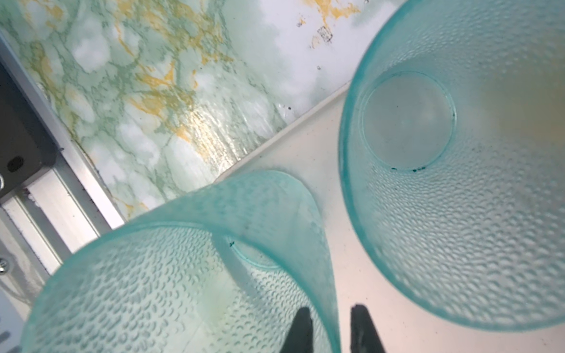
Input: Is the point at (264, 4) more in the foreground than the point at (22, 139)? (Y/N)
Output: Y
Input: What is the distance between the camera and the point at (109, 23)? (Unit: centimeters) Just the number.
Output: 19.6
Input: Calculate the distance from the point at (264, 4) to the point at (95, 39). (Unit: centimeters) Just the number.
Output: 10.1
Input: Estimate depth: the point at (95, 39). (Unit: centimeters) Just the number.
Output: 19.9
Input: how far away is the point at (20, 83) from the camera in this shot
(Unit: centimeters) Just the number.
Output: 21.2
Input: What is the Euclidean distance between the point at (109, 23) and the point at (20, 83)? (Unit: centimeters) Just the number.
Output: 6.5
